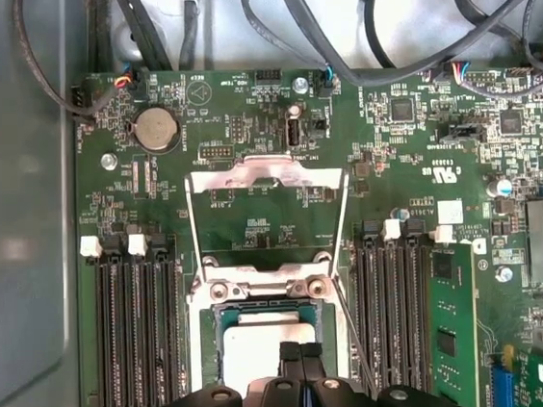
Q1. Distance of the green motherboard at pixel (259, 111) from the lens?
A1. roughly 19.0 cm

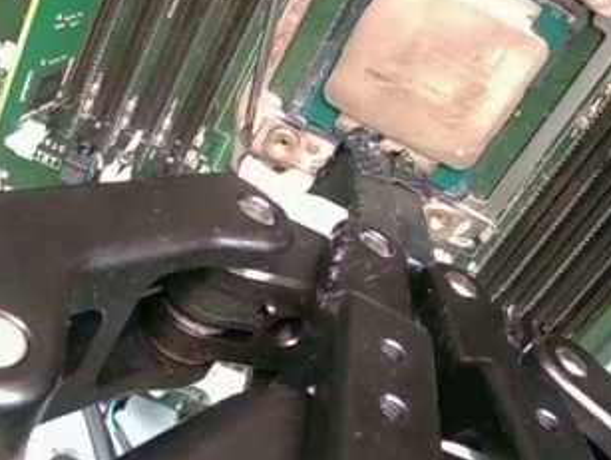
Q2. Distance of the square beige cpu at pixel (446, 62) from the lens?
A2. roughly 18.6 cm

